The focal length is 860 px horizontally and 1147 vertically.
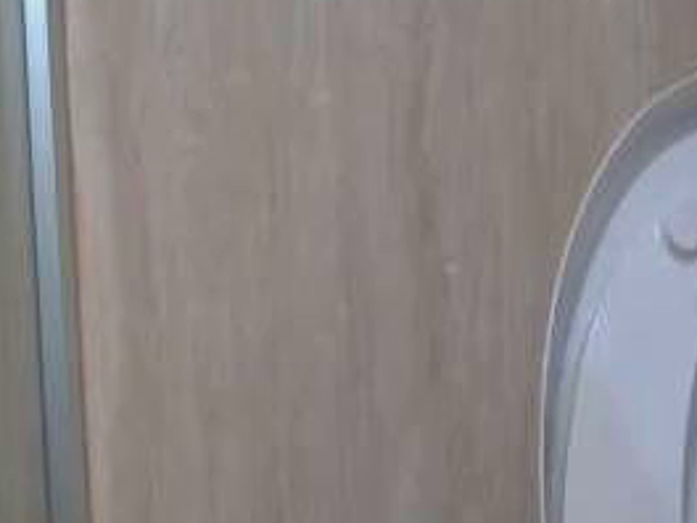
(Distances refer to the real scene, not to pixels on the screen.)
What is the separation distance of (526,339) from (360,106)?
9.80 inches

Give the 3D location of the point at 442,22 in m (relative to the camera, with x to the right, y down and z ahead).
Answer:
(0.097, -0.183, 0.917)

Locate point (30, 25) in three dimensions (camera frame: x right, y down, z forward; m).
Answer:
(-0.313, -0.171, 0.875)

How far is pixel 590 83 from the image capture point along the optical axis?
89.8 centimetres

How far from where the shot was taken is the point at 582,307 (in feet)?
2.044

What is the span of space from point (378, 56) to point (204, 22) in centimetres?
18.4

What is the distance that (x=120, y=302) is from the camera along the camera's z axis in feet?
2.910

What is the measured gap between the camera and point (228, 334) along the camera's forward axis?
88.0 cm

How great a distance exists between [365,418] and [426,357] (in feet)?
0.254

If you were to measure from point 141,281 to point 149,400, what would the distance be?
0.092 m

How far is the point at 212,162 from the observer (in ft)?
2.972

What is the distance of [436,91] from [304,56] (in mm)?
140

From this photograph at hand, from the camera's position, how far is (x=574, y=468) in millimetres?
569

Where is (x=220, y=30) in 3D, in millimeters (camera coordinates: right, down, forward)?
(-133, -177, 924)

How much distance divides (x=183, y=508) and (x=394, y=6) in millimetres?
445

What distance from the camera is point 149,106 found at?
3.006 feet

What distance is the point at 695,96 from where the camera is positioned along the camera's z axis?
66.5cm

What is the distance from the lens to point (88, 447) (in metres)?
0.870
